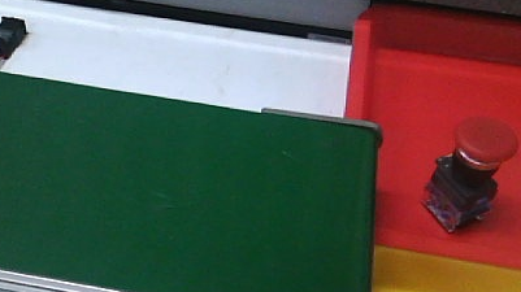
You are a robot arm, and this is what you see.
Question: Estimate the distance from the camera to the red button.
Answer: 395 mm.

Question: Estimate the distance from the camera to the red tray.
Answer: 550 mm.

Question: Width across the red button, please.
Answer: 37 mm.

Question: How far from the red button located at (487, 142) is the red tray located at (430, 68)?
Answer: 175 mm.

